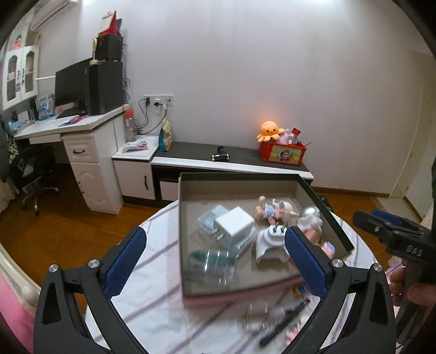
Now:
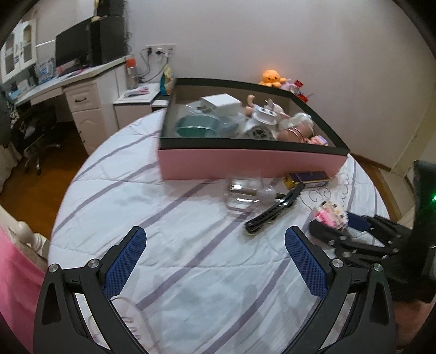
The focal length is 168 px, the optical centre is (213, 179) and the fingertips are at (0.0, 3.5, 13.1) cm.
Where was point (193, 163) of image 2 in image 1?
[214, 301]
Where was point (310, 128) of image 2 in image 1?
[319, 231]
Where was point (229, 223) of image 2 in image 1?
[246, 340]
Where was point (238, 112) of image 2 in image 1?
[251, 228]
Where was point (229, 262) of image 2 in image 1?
out of view
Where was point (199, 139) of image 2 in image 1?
[217, 290]
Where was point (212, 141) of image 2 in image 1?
[232, 291]
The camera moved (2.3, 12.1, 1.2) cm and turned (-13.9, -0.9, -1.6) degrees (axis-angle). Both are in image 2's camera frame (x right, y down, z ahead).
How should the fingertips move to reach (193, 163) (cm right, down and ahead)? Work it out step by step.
Same point in image 1: (214, 301)
Lens distortion: too large to triangulate
Estimated depth ~ 18.2 cm
Right of the camera = (x - centre x) * depth / focal length = (193 - 213) * 18.2 / 168 = -2.2 cm
Down from the camera = (y - centre y) * depth / focal length = (163 - 179) * 18.2 / 168 = -1.7 cm
From the fingertips = (right, down, depth) - fingertips = (-2.2, -1.7, 18.2) - (0.0, 3.5, 13.1) = (-2.2, -5.2, 5.1) cm
Would closing now pinch that exact spot? no
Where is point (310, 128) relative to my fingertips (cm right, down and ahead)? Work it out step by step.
Same point in image 1: (319, 231)
Lens distortion: too large to triangulate
Estimated depth ~ 24.9 cm
Right of the camera ~ 16.8 cm
Down from the camera ~ -8.8 cm
From the fingertips = (right, down, depth) - fingertips = (16.8, -8.8, 24.9) - (0.0, 3.5, 13.1) = (16.8, -12.3, 11.8) cm
Would closing now pinch that exact spot? no
